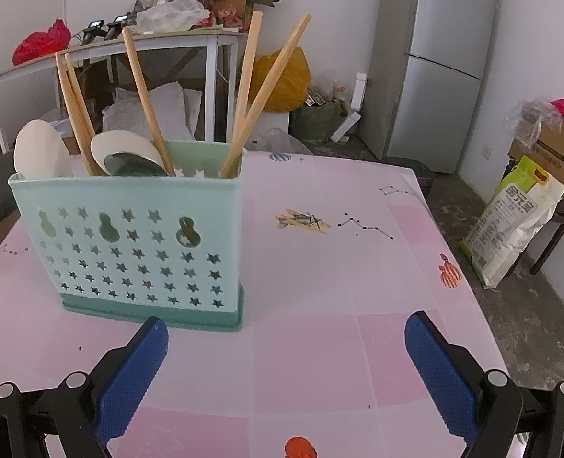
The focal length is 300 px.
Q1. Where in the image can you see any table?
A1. (335, 303)

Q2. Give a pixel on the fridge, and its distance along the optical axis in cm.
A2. (436, 54), 134.3 centimeters

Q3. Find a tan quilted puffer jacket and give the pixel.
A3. No tan quilted puffer jacket visible.

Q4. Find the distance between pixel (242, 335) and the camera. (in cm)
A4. 24.2 centimeters.

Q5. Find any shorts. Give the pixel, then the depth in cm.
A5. Not visible.

